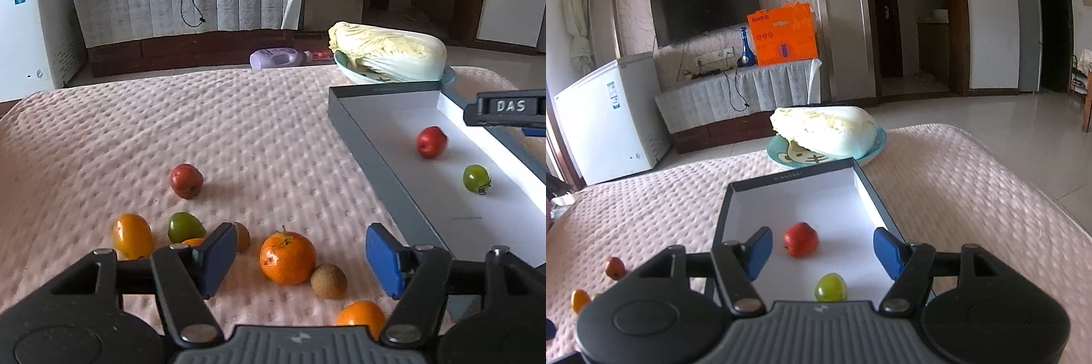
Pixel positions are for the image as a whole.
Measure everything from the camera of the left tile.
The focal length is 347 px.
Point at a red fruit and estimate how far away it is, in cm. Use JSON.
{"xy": [186, 180], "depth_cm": 29.9}
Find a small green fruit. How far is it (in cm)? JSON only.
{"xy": [477, 179], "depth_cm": 31.2}
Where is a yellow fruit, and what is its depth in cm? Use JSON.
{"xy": [133, 235], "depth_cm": 23.6}
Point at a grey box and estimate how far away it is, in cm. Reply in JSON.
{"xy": [377, 160], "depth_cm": 31.0}
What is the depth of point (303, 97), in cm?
49.3
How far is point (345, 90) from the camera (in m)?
0.43
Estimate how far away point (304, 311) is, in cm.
22.2
